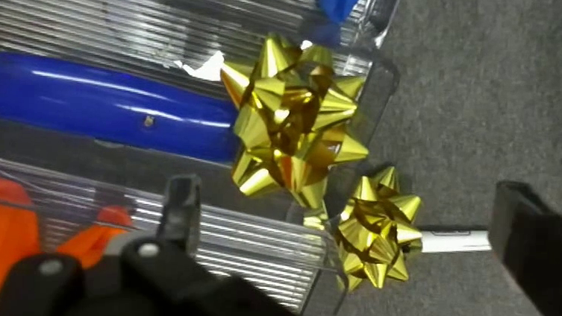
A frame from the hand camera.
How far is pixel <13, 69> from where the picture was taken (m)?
It's 0.213 m away.
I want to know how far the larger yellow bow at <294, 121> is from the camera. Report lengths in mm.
Roughly 209 mm from the viewpoint.
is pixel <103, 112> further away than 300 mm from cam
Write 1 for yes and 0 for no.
0
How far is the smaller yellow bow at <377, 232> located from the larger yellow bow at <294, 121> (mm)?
111 mm
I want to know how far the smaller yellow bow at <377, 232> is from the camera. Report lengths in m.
The depth is 0.295 m.
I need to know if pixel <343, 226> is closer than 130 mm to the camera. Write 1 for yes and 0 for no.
0
